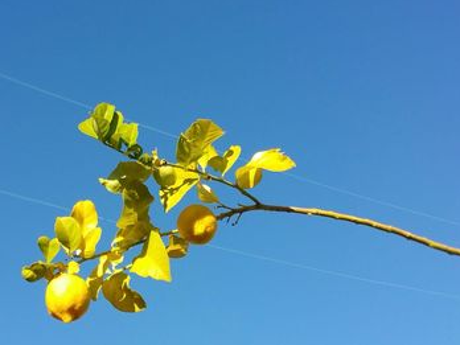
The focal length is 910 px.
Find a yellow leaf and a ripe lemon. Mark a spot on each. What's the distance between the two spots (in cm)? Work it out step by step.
Yellow leaf: at (152, 259), depth ≈ 135.6 cm
Ripe lemon: at (66, 298), depth ≈ 137.6 cm
Gap in the image plane ≈ 14.3 cm
Depth gap = 137.6 − 135.6 = 2.0 cm
Straight-line distance = √(gap in the image plane² + depth gap²) = √(14.3² + 2.0²) = 14.4 cm
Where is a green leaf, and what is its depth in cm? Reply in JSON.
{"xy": [126, 176], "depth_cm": 138.8}
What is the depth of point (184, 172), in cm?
147.5
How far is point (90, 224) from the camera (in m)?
1.464
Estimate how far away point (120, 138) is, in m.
1.400
